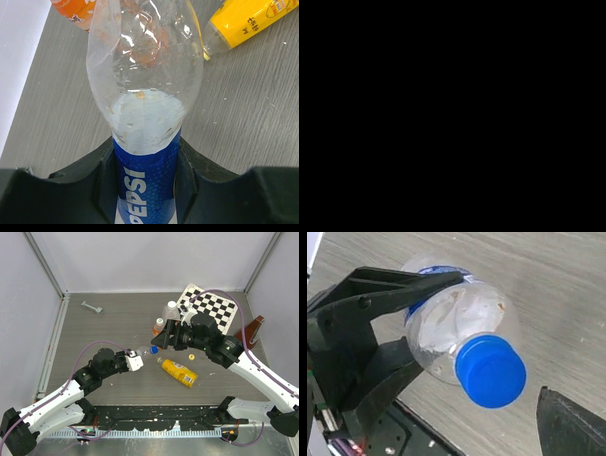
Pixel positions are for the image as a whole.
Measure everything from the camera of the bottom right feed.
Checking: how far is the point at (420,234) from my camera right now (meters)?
0.559

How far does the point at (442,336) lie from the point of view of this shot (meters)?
0.236

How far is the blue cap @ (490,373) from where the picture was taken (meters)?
0.195

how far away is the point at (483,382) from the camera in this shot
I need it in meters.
0.196

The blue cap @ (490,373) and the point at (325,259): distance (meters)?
0.563

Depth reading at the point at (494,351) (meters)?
0.195

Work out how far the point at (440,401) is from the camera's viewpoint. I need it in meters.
0.520

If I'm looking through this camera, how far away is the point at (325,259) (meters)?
0.687

